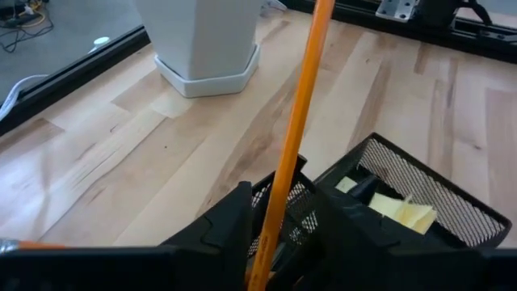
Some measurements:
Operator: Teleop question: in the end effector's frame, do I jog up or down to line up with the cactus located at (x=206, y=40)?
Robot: up
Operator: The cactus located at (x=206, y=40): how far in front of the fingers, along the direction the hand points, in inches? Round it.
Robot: 7 inches
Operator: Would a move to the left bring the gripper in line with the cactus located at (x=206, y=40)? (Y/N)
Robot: Y
